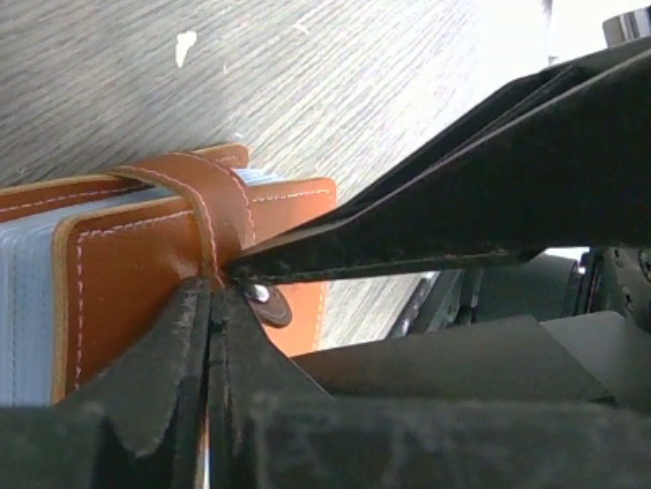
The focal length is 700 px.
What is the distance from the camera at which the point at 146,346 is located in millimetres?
101

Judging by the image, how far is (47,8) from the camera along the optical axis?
0.430 ft

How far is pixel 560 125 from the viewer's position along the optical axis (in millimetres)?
89

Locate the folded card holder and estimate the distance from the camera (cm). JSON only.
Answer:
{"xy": [125, 275], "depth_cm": 12.2}

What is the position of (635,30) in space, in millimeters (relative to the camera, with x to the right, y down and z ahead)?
(57, -40, 140)

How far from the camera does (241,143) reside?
19.9 cm

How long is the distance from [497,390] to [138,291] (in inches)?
2.51

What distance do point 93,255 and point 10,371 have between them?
2.6 centimetres

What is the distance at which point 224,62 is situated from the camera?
19.2 cm

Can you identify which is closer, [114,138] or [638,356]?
[638,356]

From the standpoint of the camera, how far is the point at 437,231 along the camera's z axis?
11.1 cm

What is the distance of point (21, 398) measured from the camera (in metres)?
0.117

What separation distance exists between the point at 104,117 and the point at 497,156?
0.091 metres

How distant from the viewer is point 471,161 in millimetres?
103

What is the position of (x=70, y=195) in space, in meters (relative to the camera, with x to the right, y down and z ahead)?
(-0.052, -0.010, 0.137)

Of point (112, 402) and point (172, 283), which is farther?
point (172, 283)

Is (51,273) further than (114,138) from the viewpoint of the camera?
No

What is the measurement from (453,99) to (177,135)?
253 mm
